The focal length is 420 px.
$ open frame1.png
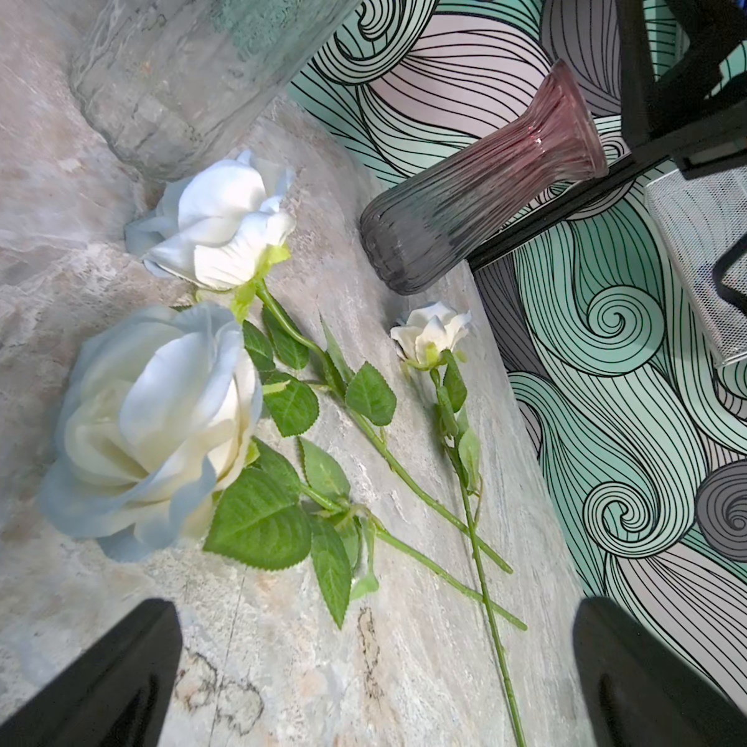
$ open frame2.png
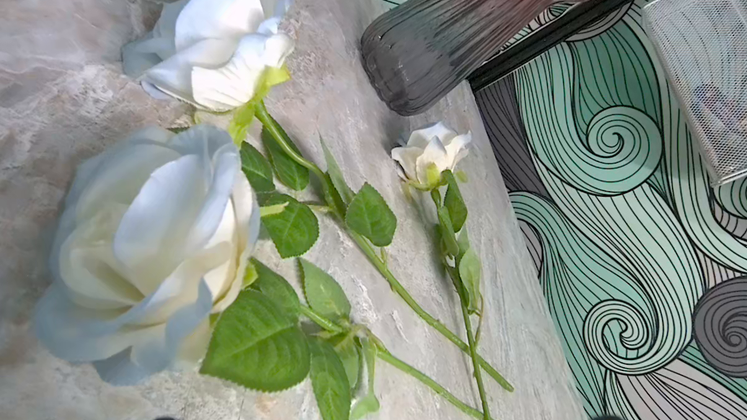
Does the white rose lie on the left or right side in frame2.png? Left.
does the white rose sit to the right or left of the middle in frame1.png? Left.
